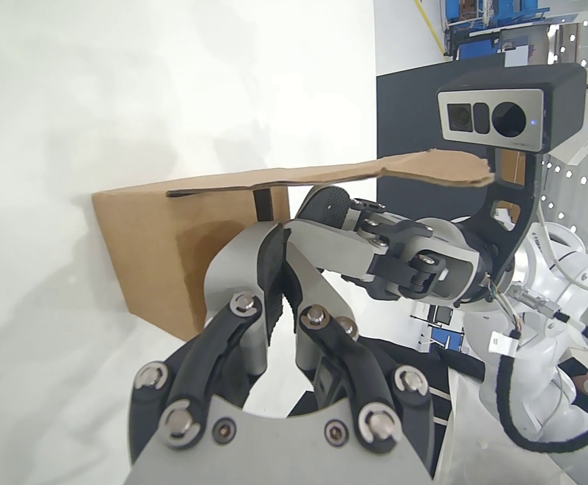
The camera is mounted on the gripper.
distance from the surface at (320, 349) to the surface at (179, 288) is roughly 7.6 cm
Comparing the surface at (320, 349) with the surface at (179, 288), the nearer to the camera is the surface at (320, 349).
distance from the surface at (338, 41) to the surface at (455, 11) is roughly 720.2 cm
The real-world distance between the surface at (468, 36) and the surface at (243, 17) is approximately 754.6 cm.
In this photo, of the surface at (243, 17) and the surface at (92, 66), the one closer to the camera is the surface at (92, 66).
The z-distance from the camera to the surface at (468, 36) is 538.4 cm.
